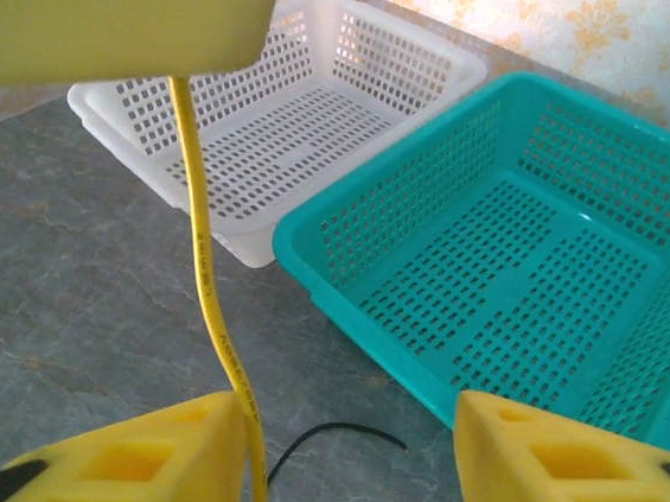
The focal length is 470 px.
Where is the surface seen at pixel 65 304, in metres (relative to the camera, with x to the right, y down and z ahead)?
(-0.231, 0.046, 0.404)

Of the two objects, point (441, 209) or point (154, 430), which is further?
point (441, 209)

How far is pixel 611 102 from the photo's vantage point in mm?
453

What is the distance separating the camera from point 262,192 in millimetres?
485

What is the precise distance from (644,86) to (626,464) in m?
0.480

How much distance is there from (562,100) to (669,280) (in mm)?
197

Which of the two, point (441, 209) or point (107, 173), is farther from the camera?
point (107, 173)

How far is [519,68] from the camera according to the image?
0.497 metres

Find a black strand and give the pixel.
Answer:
(336, 425)

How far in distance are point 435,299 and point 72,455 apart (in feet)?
1.196

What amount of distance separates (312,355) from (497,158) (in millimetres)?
300

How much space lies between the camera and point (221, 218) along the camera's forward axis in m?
0.330

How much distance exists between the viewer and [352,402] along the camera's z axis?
35.5 centimetres

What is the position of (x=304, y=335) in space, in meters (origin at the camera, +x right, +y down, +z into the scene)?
(-0.026, 0.070, 0.391)

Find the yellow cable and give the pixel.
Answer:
[210, 302]

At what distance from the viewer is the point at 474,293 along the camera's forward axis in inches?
16.37

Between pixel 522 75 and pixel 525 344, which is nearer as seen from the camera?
pixel 525 344

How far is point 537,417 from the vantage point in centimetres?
7.7

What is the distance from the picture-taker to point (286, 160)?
51.7 cm
